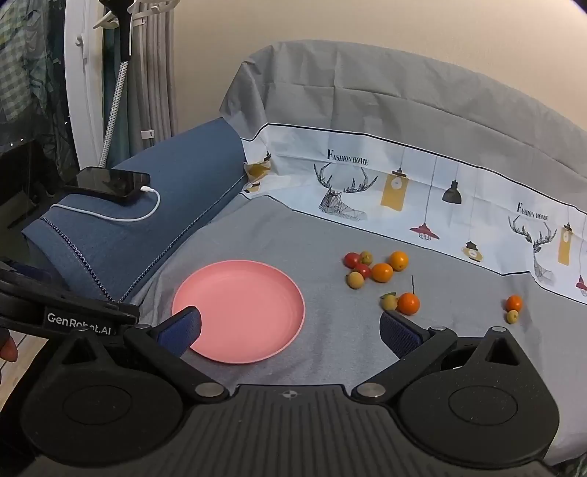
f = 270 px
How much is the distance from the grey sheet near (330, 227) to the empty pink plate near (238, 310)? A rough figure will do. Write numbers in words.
three hundred five millimetres
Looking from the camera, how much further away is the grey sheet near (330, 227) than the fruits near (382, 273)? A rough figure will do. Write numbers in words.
one hundred thirty-six millimetres
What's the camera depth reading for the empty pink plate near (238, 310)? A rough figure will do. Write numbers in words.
four hundred ten millimetres
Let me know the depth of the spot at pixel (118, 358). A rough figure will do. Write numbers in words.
seventy-four millimetres
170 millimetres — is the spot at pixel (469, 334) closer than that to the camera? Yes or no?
no
